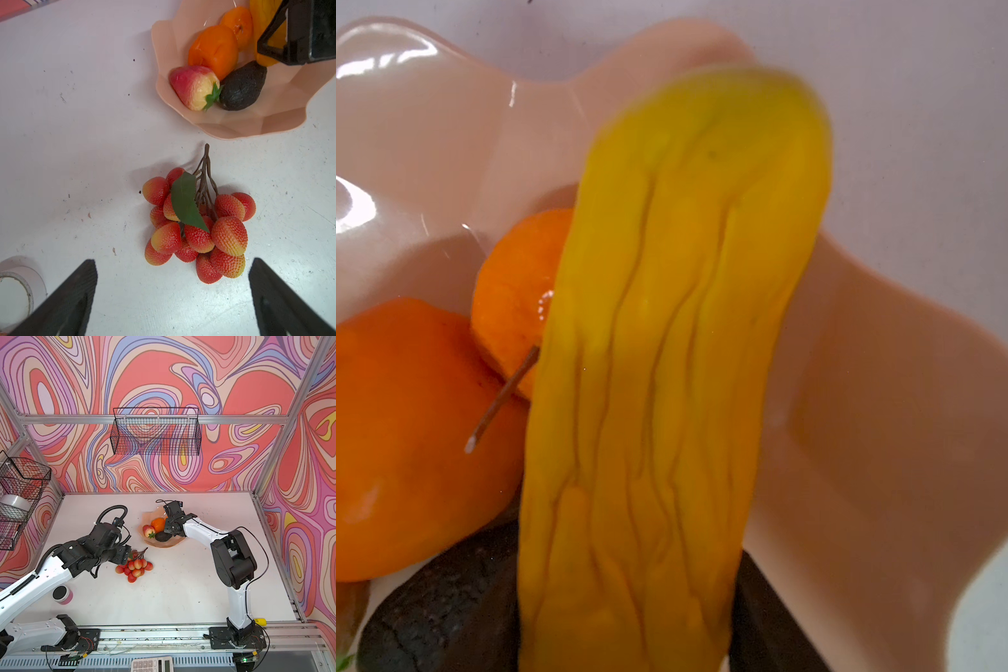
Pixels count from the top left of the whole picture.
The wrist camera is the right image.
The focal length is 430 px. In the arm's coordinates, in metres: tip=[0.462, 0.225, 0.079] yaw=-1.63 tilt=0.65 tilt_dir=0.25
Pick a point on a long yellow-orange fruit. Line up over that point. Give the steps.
Long yellow-orange fruit: pixel (669, 379)
Going straight down, the gripper lands at: (616, 575)
Gap right in the image ≈ 0.016 m
Gap up in the image ≈ 0.039 m
Image right, in the arm's axes = (cos(yaw), sin(yaw)) = (cos(-1.63), sin(-1.63)) = (-0.059, -0.998)
Image up, in the arm's axes = (-sin(yaw), cos(yaw)) = (0.998, -0.059)
Move = gap right × image right + gap up × image up = 0.016 × (-0.059, -0.998) + 0.039 × (0.998, -0.059) = (0.038, -0.018) m
Goal = tip + move = (0.462, 0.225) + (0.038, -0.018) = (0.500, 0.207) m
Length of the move = √(0.038² + (-0.018)²) = 0.042 m
Lined up to begin with (within 0.02 m)? 0.042 ≥ 0.02, so no
